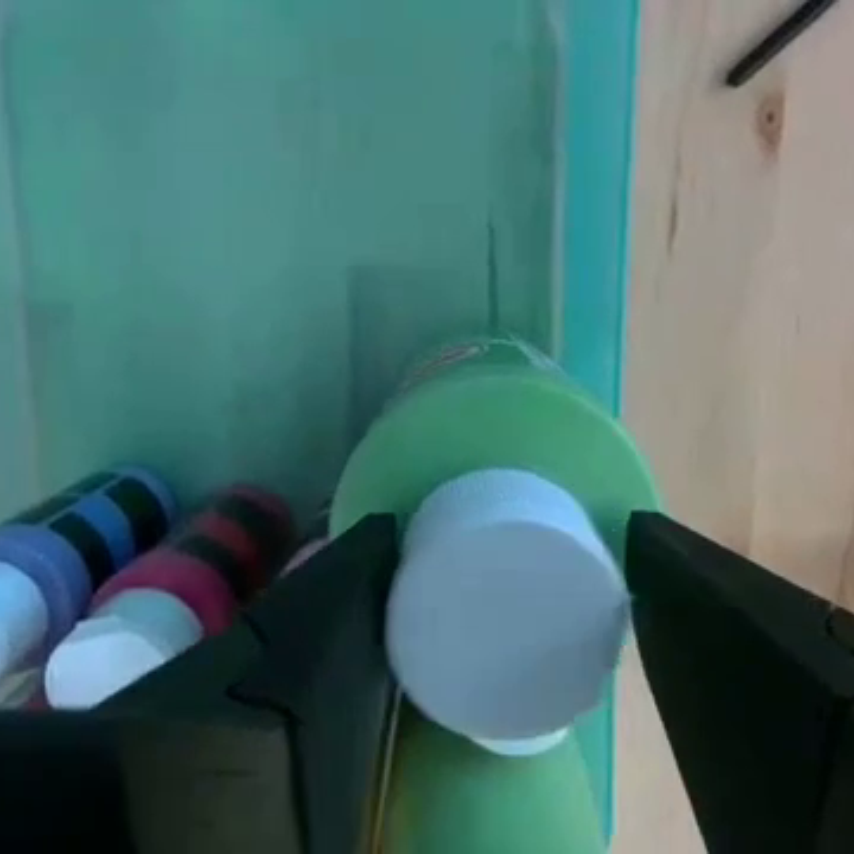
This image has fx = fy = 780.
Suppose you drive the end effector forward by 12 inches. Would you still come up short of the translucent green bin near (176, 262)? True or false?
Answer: false
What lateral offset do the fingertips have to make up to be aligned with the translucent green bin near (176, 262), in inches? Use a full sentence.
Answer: Measured left/right from the fingertips, the translucent green bin near (176, 262) sits 3.8 inches left.
